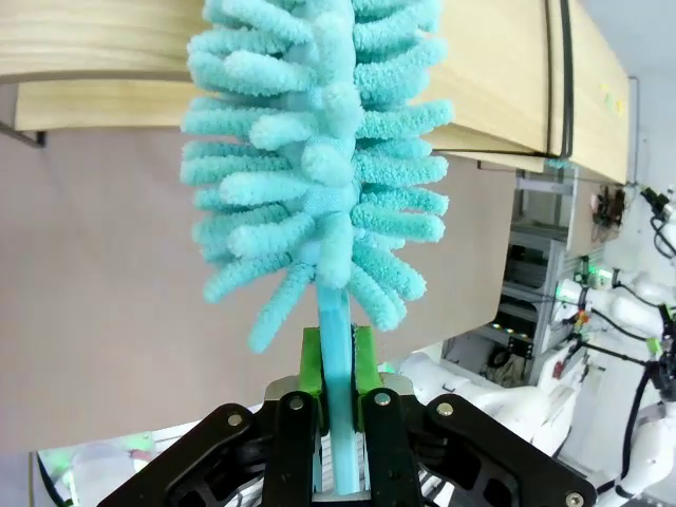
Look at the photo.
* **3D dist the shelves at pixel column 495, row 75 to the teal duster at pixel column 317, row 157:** 20.7 cm.
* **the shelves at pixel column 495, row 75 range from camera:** 22.7 cm.
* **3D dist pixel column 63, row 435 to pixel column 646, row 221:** 367.4 cm.
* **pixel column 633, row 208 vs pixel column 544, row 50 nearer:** Pixel column 544, row 50.
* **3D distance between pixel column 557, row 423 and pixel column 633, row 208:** 199.5 cm.
